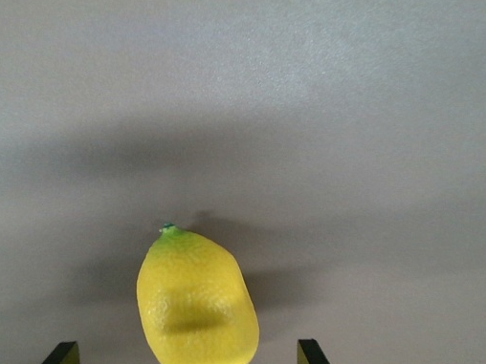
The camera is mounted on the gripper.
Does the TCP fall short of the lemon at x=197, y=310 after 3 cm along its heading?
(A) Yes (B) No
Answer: (B) No
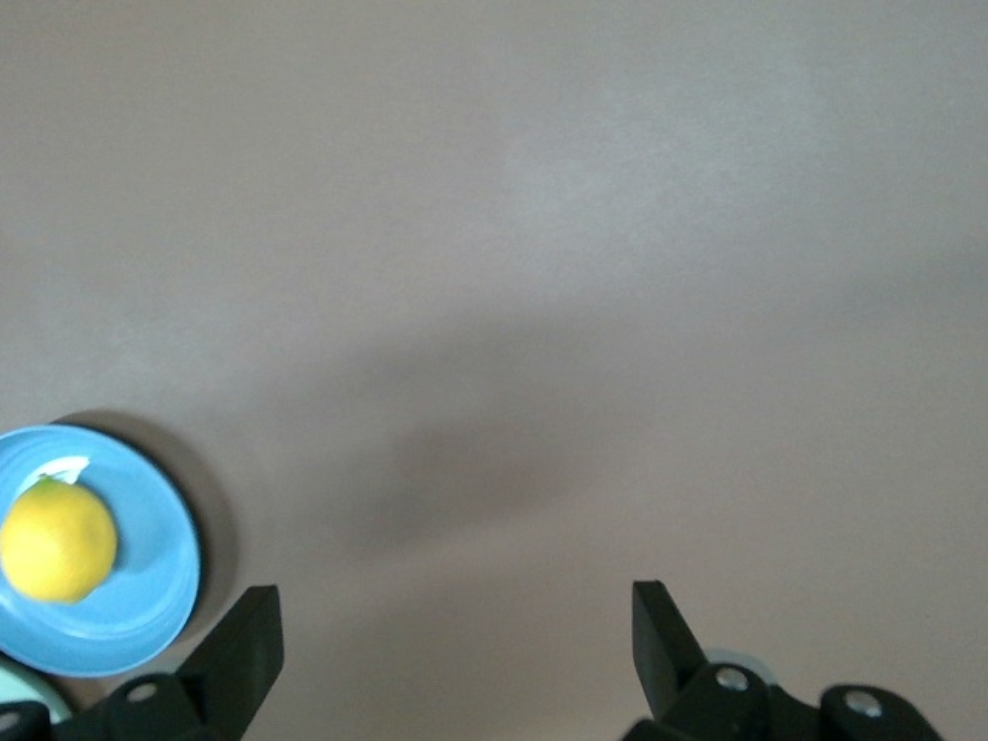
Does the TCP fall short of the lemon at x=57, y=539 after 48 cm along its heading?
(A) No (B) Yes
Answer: (A) No
